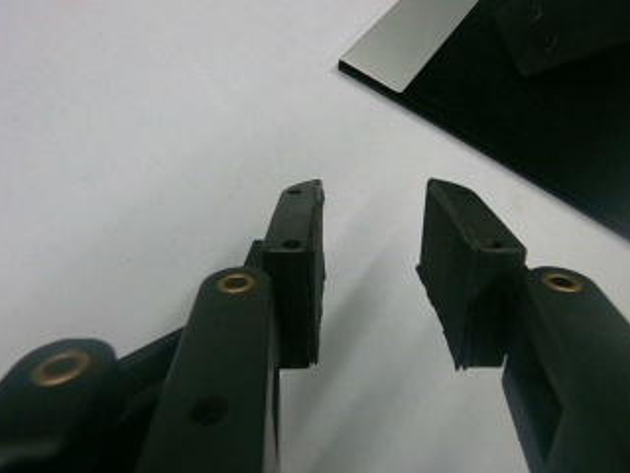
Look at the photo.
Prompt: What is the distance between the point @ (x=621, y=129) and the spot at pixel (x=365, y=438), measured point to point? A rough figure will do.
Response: 161 millimeters

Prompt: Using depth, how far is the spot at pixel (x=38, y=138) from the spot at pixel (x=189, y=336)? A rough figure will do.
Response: 124 millimeters

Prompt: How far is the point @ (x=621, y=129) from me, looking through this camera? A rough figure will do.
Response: 169 millimeters

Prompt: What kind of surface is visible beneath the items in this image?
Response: The surface is plain, smooth and white or pale grey.

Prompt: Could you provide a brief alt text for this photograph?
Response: Open black gripper above a pale surface, near a dark flat object with a silver-coloured strip.

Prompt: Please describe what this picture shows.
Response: The picture shows the two black jaws of an open gripper above a plain pale surface, with part of a flat black object bearing a silver-coloured strip at the upper right.

